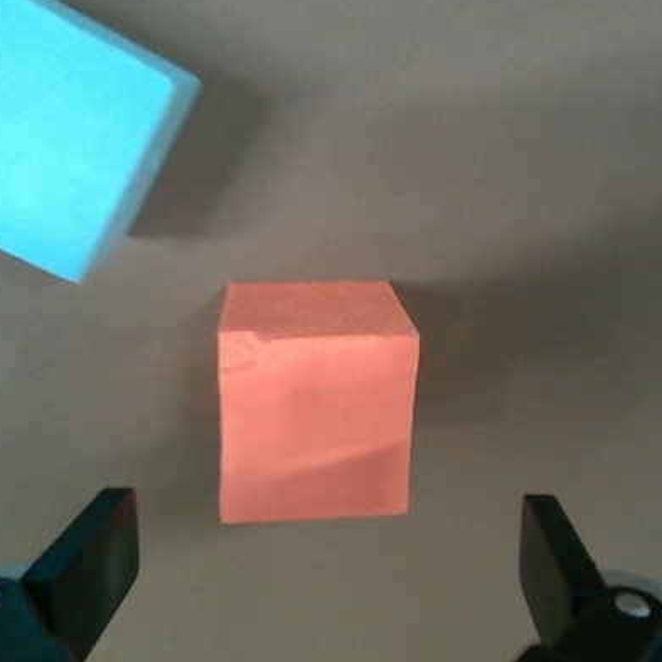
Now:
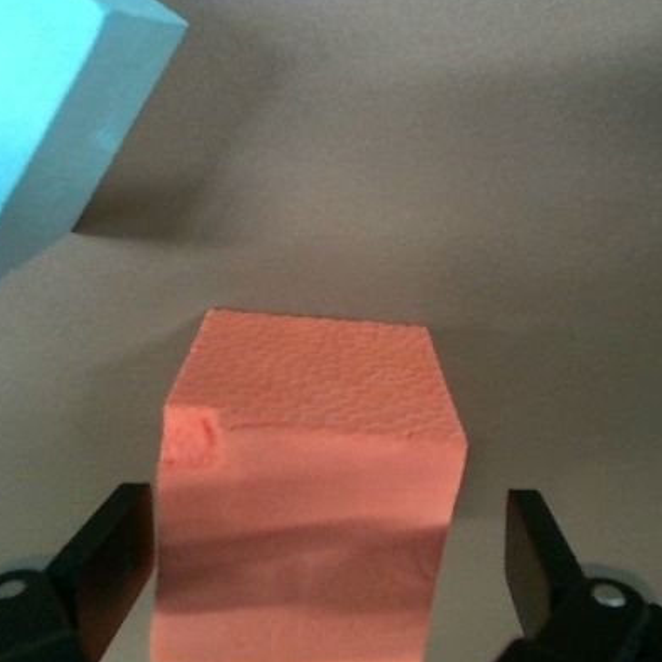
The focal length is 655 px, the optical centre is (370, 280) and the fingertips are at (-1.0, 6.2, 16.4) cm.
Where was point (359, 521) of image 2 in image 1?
[354, 396]
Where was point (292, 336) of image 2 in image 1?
[293, 292]
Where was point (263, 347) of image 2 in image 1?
[275, 299]
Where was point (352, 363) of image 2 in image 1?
[338, 302]
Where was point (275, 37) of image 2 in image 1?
[261, 85]
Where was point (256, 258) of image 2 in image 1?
[260, 242]
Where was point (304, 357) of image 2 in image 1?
[304, 302]
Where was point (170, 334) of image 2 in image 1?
[203, 305]
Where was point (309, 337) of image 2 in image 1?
[305, 292]
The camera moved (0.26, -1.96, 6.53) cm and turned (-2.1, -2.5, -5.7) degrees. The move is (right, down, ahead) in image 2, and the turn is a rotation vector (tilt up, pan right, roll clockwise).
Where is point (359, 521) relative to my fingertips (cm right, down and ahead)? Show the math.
Match in image 1: (354, 396)
Lens distortion: small
Without the rotation = (354, 396) rotated by (2.1, 2.5, 5.7) degrees = (372, 371)
Parallax in y = 371 − 521 = -150 px
Pixels from centre = 371 − 280 = 91 px
Depth = (focal length × move down − pixels from centre × move ahead) ÷ parallax = (655 × (-1.96) − 91 × 6.53) ÷ (-150) = (-1283.8 − 594.23) ÷ (-150) = -1878.03 ÷ (-150) = 12.5 cm
Right of the camera = (x − centre x) × depth ÷ focal length = (359 − 370) × 12.5 ÷ 655 = -0.2 cm
Down from the camera = (y − centre y) × depth ÷ focal length = (521 − 280) × 12.5 ÷ 655 = 4.6 cm
From the fingertips = (right, down, depth) − fingertips = (-0.2, 4.6, 12.5) − (-1.0, 6.2, 16.4) = (0.8, -1.6, -3.9) cm
Would closing now pinch that exact spot? no
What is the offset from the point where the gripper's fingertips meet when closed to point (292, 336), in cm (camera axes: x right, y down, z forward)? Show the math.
Match in image 1: (293, 292)
Lens distortion: small
Without the rotation = (293, 292) rotated by (2.1, 2.5, 5.7) degrees = (322, 262)
Parallax in y = 262 − 336 = -74 px
Pixels from centre = 262 − 280 = -18 px
Depth = (focal length × move down − pixels from centre × move ahead) ÷ parallax = (655 × (-1.96) − (-18) × 6.53) ÷ (-74) = (-1283.8 − (-117.54)) ÷ (-74) = -1166.26 ÷ (-74) = 15.8 cm
Right of the camera = (x − centre x) × depth ÷ focal length = (292 − 370) × 15.8 ÷ 655 = -1.9 cm
Down from the camera = (y − centre y) × depth ÷ focal length = (336 − 280) × 15.8 ÷ 655 = 1.4 cm
From the fingertips = (right, down, depth) − fingertips = (-1.9, 1.4, 15.8) − (-1.0, 6.2, 16.4) = (-0.9, -4.8, -0.6) cm
Would closing now pinch that exact spot? no
